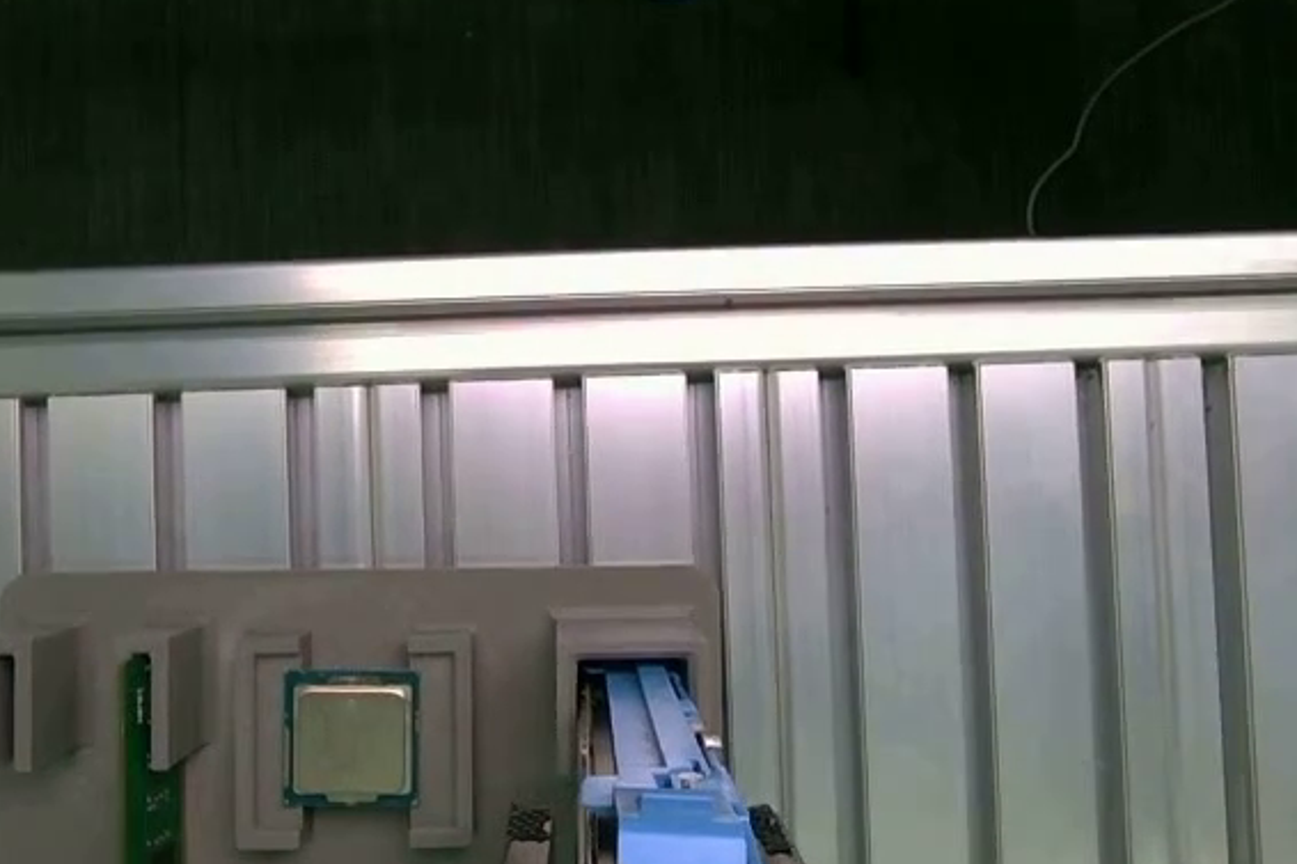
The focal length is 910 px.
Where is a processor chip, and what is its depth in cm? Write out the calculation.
Position in the image: (349, 718)
Edge pixels: (350, 672), (350, 803)
Size in pixels = 803 − 672 = 131 px
Physical size ≈ 3.5 cm
Distance = focal length × physical size / size in pixels = 910 × 3.5 / 131 = 24.3 cm
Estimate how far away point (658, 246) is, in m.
1.109
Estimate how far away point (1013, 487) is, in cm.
27.3
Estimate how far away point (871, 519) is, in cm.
27.2
